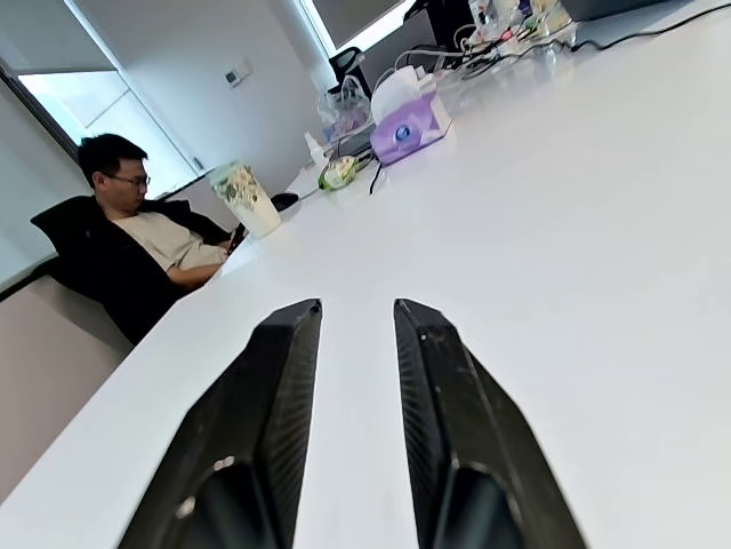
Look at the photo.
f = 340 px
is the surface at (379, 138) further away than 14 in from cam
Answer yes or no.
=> yes
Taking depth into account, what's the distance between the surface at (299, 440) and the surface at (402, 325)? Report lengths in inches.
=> 1.4
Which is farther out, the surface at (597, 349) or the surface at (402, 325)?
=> surface at (597, 349)
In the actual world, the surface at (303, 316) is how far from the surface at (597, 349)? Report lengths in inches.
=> 5.6
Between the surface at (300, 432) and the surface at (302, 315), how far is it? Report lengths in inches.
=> 1.0
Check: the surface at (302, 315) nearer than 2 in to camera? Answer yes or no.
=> no
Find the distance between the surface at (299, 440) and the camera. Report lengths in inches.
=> 2.7
